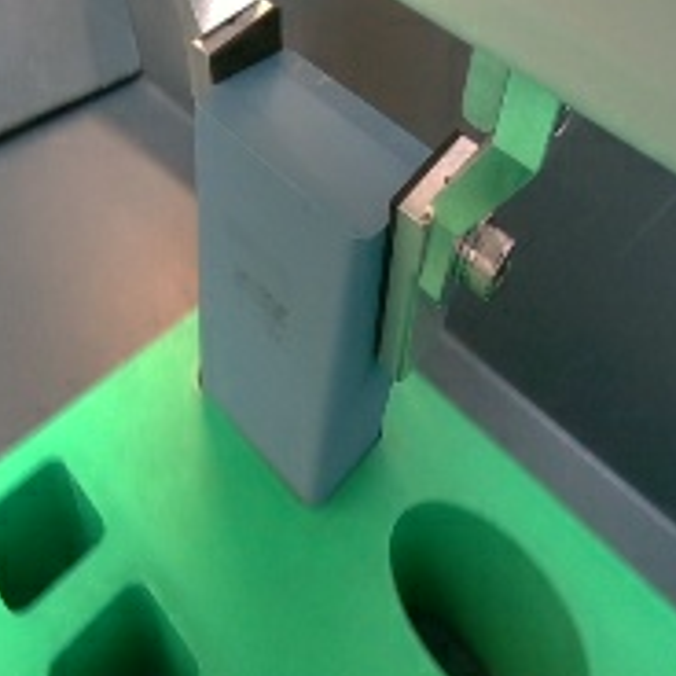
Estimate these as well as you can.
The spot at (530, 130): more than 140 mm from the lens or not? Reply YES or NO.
NO.

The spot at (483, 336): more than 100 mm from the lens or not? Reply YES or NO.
YES.

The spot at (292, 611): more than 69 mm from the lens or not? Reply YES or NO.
YES.

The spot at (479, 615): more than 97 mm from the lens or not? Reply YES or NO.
YES.

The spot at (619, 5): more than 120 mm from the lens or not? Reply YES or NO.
NO.

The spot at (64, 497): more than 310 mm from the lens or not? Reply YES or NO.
NO.

